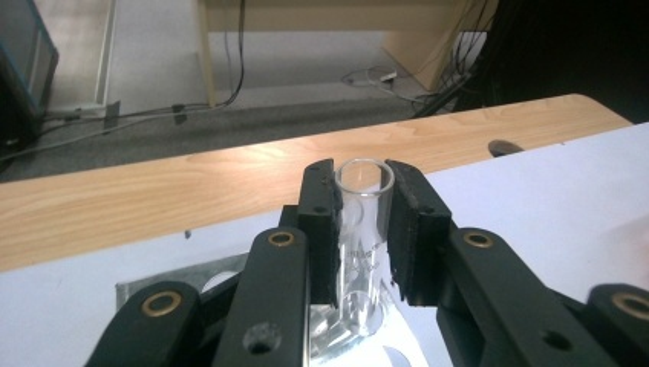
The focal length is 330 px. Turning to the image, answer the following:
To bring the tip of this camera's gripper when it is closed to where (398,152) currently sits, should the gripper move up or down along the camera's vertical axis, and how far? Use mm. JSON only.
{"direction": "up", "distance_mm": 35}

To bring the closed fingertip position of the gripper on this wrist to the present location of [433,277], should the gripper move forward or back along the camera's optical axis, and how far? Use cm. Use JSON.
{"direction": "back", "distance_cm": 2.9}

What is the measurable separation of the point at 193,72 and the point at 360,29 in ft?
2.81

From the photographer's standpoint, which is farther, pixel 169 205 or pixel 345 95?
pixel 345 95

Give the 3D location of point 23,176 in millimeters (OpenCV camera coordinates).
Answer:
(-985, -23, 1079)

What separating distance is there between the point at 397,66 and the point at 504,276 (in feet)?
6.93

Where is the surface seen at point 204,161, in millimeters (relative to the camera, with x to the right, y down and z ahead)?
(-112, -21, 311)

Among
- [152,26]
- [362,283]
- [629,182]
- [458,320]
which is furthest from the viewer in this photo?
[152,26]

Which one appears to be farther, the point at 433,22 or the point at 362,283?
the point at 433,22

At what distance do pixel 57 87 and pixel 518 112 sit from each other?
1762 mm

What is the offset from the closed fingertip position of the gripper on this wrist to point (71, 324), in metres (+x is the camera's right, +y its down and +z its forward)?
(-0.148, 0.076, 0.069)

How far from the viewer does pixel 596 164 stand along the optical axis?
1.156 ft

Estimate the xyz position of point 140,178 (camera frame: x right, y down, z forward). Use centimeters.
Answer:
(-15.9, -0.5, 28.6)

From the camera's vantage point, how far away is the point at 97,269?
8.00 inches

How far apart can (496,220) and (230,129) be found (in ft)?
4.15

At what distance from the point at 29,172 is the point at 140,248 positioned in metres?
1.23

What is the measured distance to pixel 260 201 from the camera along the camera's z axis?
28.4 cm

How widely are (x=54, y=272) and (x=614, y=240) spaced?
0.41m

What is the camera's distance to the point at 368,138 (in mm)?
367

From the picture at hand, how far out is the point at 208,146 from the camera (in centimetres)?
130.5

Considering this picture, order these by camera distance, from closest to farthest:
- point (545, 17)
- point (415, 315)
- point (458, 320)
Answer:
point (458, 320) < point (415, 315) < point (545, 17)

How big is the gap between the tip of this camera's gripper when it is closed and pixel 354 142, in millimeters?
252

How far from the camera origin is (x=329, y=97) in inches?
65.62

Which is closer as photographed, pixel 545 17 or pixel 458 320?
pixel 458 320

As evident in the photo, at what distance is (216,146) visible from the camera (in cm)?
131.1

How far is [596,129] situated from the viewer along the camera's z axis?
0.45 meters

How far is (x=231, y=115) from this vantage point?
1461mm
